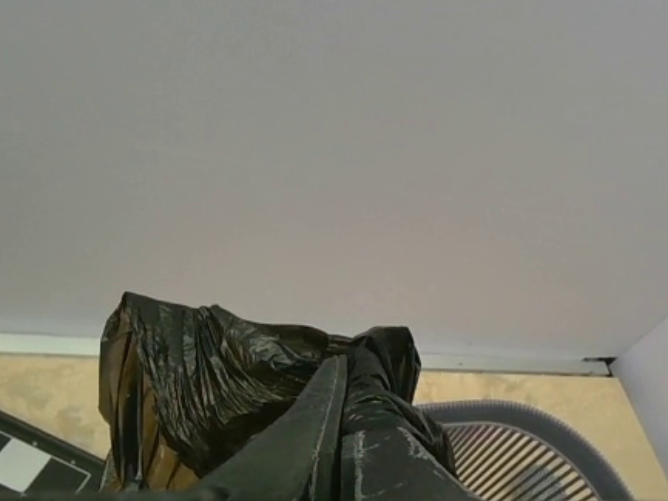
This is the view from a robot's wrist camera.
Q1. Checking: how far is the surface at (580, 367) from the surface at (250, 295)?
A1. roughly 19.9in

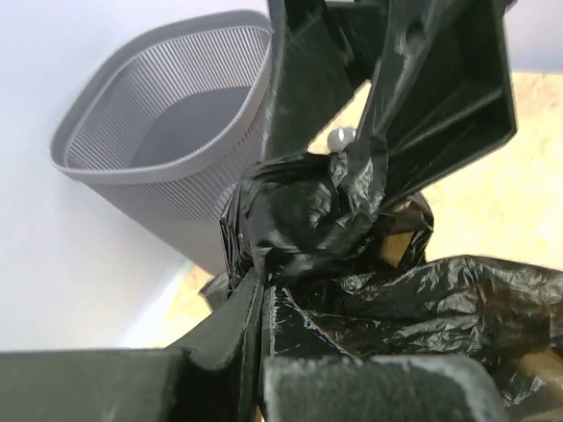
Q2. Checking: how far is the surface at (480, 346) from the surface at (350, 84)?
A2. roughly 5.7in

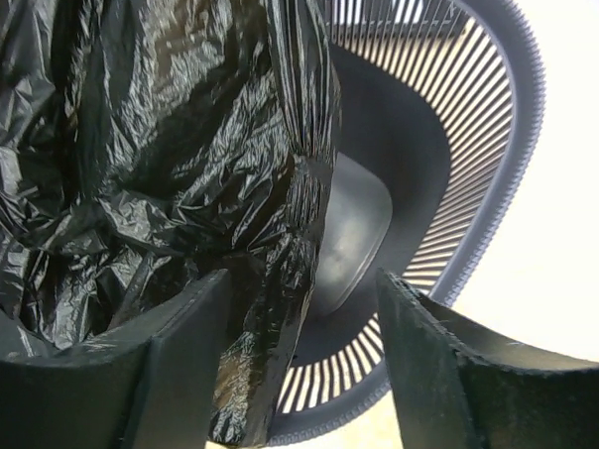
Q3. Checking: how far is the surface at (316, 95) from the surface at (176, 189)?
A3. roughly 2.8in

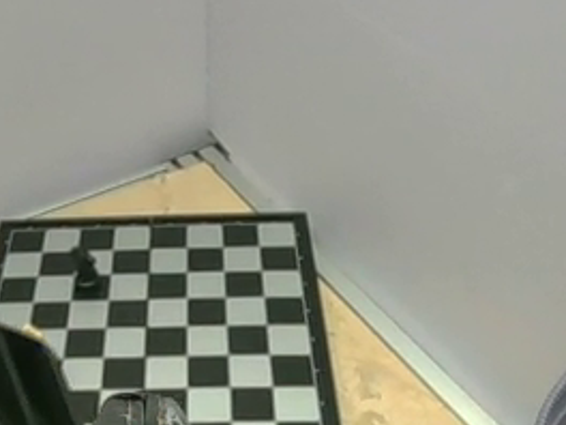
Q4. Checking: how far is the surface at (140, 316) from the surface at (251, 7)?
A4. roughly 13.1in

